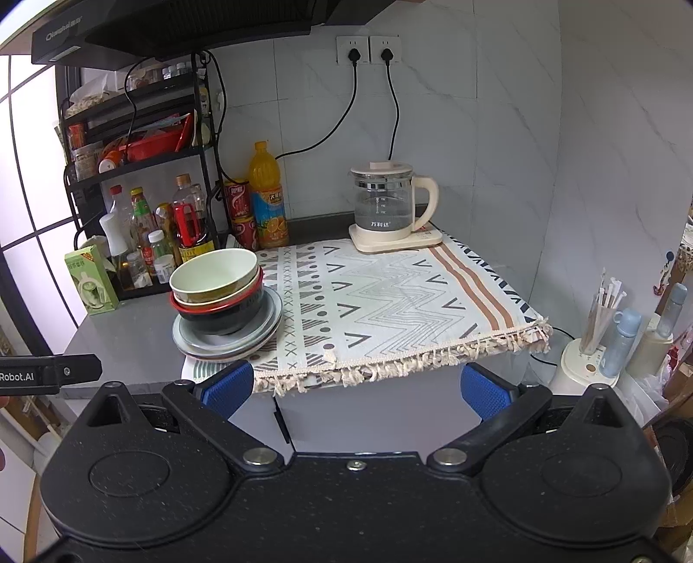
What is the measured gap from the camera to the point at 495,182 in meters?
0.943

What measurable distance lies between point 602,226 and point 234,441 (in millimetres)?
1142

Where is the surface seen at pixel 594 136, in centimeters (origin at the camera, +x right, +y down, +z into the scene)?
(76.7, -48.1, 74.4)

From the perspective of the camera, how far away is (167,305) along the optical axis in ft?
2.034

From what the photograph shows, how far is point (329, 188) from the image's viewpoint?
843 millimetres

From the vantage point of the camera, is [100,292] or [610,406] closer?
[610,406]

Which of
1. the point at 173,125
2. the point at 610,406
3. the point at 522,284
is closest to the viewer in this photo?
the point at 610,406

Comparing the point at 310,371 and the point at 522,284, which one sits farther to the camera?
the point at 522,284

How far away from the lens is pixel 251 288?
0.461 metres

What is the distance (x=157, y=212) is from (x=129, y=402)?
27.32 inches

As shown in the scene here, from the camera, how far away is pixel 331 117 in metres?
0.742

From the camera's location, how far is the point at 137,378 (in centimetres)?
43.7

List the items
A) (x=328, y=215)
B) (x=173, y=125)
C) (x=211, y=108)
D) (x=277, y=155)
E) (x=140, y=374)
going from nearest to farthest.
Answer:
1. (x=140, y=374)
2. (x=173, y=125)
3. (x=211, y=108)
4. (x=277, y=155)
5. (x=328, y=215)

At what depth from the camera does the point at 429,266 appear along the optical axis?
0.687 metres

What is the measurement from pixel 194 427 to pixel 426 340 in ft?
1.521

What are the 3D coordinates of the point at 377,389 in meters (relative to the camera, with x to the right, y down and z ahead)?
(0.037, 0.182, 0.547)

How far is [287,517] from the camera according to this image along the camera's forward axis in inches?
1.62

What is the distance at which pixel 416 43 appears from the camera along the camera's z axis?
2.202ft

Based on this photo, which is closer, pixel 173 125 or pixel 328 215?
pixel 173 125

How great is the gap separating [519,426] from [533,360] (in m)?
1.180

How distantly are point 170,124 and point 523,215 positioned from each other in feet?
3.678

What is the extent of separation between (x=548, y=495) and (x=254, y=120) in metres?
0.849

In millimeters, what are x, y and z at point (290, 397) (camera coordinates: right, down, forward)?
(-111, 191, 523)
